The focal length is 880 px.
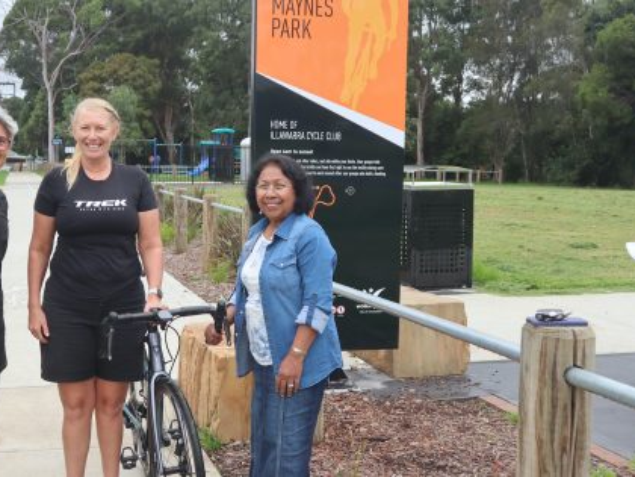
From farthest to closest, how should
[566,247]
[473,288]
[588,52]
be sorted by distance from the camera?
[588,52] → [566,247] → [473,288]

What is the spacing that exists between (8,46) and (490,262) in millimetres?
60270

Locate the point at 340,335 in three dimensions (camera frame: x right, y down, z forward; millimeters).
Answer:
(159, 658, 6001)

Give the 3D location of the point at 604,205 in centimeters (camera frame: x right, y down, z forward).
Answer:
(1000, -116, 3087)

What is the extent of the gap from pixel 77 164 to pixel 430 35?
196 ft

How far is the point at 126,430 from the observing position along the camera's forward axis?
17.8 ft

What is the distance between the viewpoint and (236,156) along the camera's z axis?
49907 millimetres

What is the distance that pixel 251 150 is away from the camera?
18.4ft

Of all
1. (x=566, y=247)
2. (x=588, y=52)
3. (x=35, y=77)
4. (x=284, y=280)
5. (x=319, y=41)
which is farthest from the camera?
(x=35, y=77)

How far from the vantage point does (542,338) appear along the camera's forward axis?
259 centimetres

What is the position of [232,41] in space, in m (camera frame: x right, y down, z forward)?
(-5.82, -13.38, 60.06)

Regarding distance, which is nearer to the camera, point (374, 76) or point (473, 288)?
point (374, 76)

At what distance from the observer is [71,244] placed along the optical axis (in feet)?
12.8

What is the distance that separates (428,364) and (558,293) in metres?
4.76

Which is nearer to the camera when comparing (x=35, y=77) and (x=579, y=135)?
(x=579, y=135)

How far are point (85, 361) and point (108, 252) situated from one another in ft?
1.67

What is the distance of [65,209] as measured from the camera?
386 cm

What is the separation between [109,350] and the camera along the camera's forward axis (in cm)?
379

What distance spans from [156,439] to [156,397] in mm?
177

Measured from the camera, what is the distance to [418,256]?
34.6ft

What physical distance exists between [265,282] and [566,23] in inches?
2165

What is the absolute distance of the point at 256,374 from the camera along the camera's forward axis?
351cm

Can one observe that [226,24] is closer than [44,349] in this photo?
No
